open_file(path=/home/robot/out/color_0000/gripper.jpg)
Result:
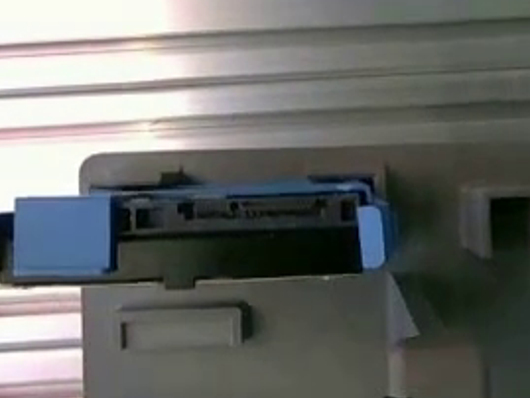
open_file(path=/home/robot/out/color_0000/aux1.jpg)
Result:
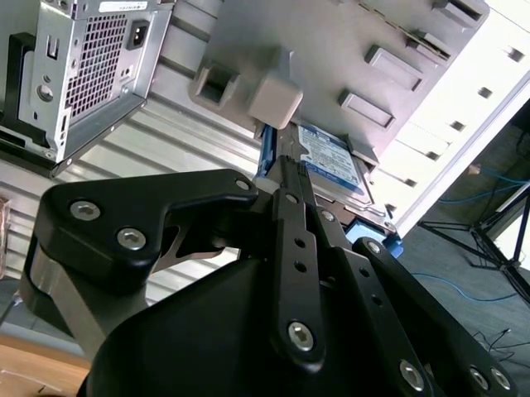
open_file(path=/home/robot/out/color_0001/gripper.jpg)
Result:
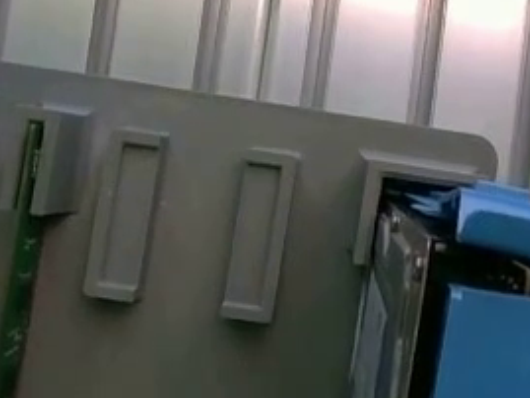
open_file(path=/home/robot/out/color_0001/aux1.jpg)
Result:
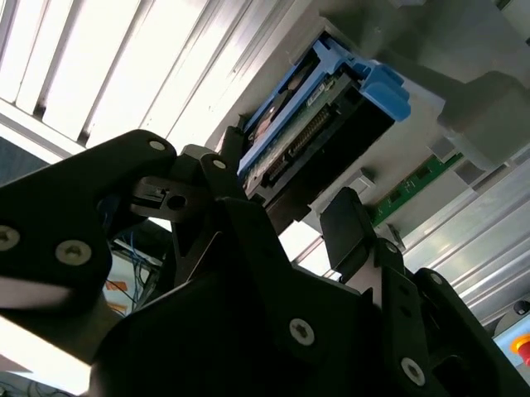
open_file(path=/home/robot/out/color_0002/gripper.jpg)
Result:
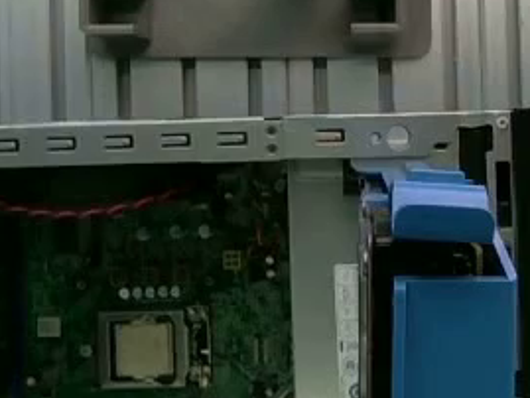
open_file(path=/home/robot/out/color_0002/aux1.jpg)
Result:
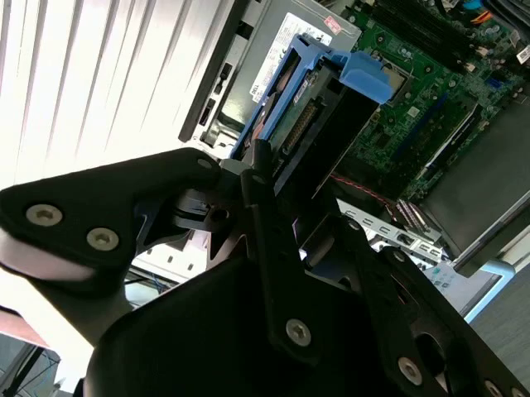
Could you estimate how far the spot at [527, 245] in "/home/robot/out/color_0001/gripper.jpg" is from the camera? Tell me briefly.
It's 12.1 centimeters away.
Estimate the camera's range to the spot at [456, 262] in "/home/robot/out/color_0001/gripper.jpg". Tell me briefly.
About 13.1 centimeters.
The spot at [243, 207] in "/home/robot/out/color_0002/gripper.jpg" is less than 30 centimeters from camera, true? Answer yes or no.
no
